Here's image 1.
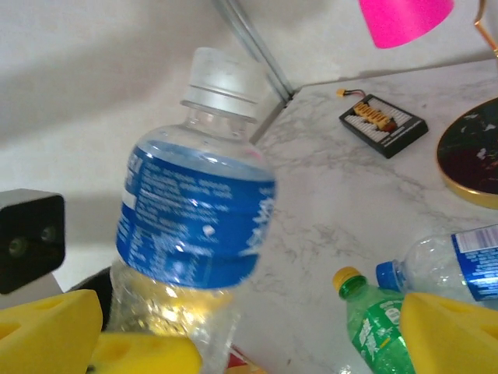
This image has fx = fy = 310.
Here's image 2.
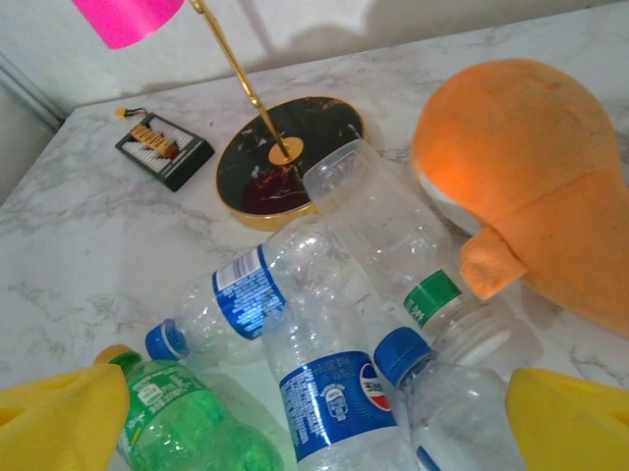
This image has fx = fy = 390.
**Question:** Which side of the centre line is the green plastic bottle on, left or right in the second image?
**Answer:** Left

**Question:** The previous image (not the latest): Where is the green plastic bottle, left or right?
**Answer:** Right

